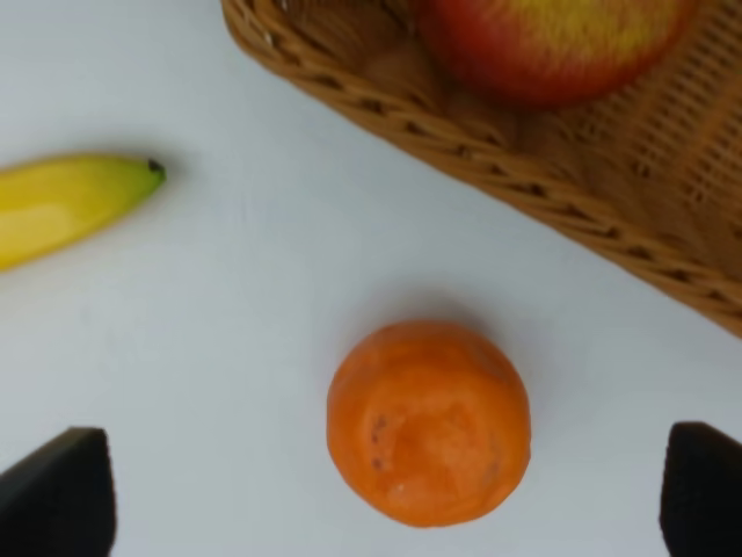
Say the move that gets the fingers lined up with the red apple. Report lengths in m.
0.034m to the right, then 0.060m up
